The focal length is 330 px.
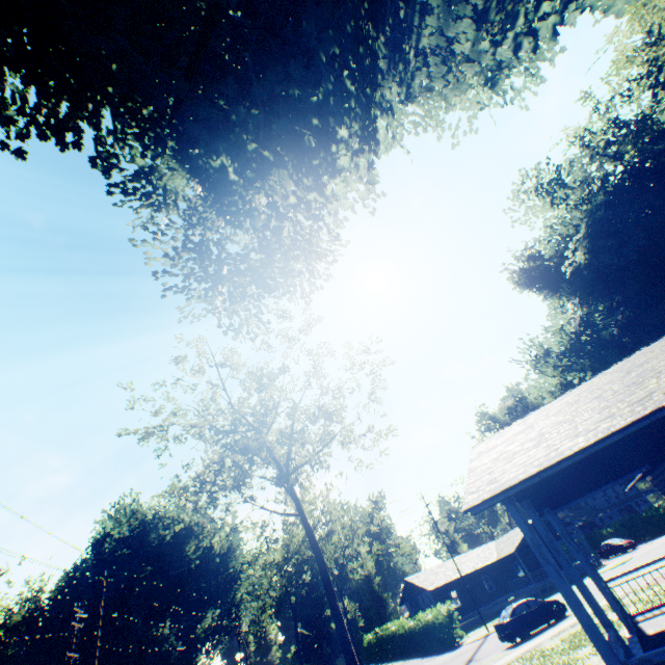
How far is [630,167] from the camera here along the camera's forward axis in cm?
1856

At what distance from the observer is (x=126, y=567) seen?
44438 mm

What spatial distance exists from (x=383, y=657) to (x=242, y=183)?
62.2 metres

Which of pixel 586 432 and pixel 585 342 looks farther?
pixel 585 342

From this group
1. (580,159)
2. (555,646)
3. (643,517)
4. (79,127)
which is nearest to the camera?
(79,127)

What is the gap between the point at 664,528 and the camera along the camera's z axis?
4272 cm

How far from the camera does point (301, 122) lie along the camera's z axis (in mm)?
16531

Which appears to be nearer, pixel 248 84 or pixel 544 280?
pixel 248 84

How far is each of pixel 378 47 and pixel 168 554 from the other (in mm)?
67688

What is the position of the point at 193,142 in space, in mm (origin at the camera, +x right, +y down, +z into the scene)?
(-6378, -8720, 15289)

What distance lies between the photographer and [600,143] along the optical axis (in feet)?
50.1

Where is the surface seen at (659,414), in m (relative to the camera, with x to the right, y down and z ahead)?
(5.04, 1.26, 5.13)

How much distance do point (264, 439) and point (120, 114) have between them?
50.5 ft

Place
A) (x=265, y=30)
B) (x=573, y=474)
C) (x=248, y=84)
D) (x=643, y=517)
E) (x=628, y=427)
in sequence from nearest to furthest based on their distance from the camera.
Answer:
(x=628, y=427)
(x=573, y=474)
(x=265, y=30)
(x=248, y=84)
(x=643, y=517)

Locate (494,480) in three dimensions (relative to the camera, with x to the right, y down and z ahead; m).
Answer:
(3.17, 2.90, 6.52)

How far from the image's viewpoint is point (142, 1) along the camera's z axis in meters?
13.1

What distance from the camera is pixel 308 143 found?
1240 centimetres

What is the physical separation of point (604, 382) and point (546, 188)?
17.6 m

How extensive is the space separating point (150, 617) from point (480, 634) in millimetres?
41913

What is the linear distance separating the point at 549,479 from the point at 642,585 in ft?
77.3

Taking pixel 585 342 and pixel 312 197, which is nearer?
pixel 312 197

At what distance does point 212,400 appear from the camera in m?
17.8

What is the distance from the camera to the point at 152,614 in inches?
1796
